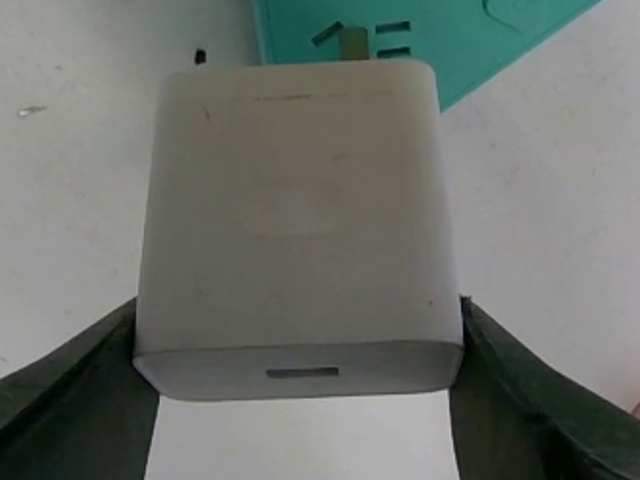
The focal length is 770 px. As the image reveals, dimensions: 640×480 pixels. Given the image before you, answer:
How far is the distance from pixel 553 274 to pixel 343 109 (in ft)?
0.617

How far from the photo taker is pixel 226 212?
13.2 centimetres

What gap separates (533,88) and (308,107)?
4.68 inches

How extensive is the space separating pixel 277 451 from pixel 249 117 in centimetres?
22.0

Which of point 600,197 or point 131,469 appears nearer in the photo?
point 131,469

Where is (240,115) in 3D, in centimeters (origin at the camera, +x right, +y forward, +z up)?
(-1.5, 13.9, 2.3)

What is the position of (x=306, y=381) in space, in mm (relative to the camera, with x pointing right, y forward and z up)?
(-2, 135, -25)

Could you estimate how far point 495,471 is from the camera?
10.2cm

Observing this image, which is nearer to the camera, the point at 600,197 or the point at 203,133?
the point at 203,133

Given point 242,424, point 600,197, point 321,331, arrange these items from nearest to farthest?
point 321,331
point 600,197
point 242,424

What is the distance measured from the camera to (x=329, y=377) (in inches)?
5.25

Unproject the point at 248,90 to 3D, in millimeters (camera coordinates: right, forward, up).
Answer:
(-13, 141, 28)

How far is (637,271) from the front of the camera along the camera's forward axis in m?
0.315

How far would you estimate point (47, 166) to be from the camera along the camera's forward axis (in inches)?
7.97

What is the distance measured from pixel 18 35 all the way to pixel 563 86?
0.517 feet

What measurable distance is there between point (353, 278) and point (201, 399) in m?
0.039

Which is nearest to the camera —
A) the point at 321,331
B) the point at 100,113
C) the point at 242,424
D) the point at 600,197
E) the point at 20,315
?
the point at 321,331

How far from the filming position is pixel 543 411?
0.089 meters

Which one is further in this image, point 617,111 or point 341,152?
point 617,111

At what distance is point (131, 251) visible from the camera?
0.757 ft

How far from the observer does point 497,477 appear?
10.1cm

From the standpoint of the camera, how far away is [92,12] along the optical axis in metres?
0.178

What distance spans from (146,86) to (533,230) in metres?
0.152
